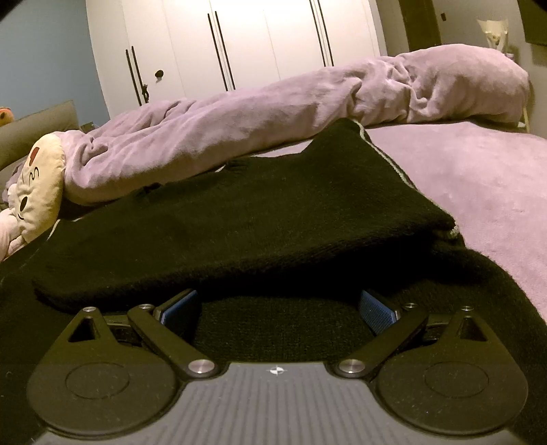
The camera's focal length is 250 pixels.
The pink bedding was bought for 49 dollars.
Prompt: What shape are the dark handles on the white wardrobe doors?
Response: Long, thin bars

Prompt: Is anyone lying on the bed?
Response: No

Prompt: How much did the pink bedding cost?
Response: The pink bedding cost 49 dollars.

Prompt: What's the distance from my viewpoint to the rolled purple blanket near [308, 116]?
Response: Estimated at 43.0 cm.

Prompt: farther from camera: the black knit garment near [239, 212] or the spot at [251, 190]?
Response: The spot at [251, 190] is the more distant one.

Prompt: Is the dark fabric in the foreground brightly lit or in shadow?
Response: Mostly in shadow

